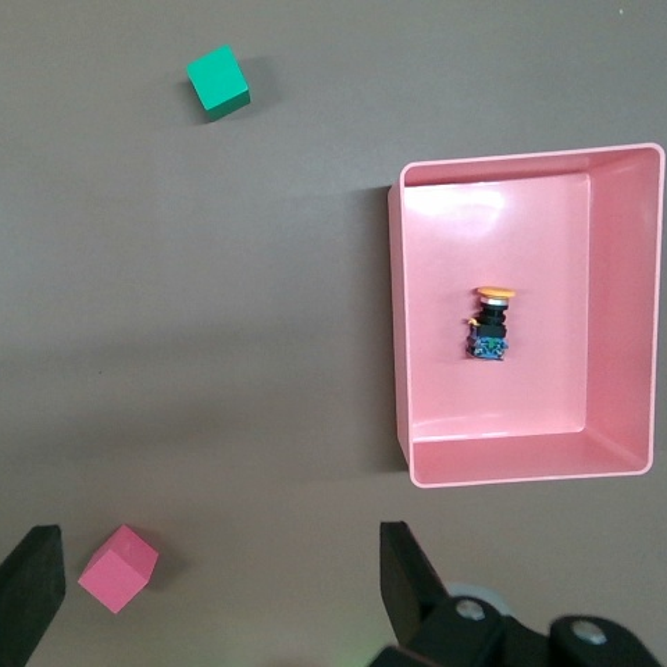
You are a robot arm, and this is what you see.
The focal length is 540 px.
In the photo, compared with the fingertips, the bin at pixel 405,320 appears higher.
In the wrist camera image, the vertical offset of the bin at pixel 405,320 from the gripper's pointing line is 1.3 inches up.
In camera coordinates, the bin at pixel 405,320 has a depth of 20.6 inches.
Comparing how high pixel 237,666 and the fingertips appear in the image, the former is lower.
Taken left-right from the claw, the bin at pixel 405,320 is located 6.2 inches to the right.
